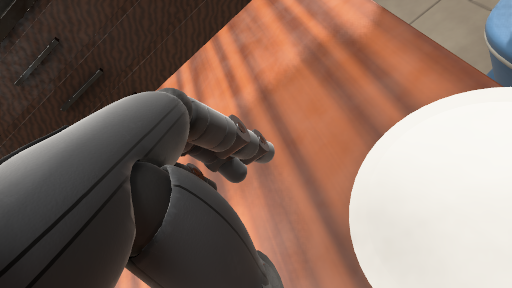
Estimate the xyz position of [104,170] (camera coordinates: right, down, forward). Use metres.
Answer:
(-0.033, 0.006, 0.075)

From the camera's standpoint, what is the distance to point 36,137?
2125 mm

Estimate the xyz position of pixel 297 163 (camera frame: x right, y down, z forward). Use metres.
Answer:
(0.041, 0.019, 0.334)

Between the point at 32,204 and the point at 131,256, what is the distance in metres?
0.036

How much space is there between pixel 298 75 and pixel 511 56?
386mm

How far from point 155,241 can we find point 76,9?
1.994 metres

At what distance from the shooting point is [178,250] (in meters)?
0.084

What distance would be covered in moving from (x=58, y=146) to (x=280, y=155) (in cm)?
28.5

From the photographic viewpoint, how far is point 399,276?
0.728ft

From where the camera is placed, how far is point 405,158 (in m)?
0.257

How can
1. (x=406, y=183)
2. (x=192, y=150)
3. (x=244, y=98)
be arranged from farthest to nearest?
(x=244, y=98)
(x=406, y=183)
(x=192, y=150)

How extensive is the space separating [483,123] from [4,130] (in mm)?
2452

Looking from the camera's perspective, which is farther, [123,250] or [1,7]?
[1,7]

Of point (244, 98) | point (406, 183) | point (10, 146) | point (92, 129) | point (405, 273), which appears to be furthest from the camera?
point (10, 146)

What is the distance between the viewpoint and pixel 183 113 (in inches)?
4.79

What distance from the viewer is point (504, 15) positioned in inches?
22.34

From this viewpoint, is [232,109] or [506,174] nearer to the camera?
[506,174]

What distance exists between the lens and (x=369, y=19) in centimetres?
36.9

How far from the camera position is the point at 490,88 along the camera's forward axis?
248 mm

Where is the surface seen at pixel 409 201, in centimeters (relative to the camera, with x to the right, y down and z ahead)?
(10.9, 4.1, 24.1)

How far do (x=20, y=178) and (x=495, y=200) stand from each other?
9.58 inches

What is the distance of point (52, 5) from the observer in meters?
1.681

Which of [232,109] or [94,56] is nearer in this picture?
[232,109]
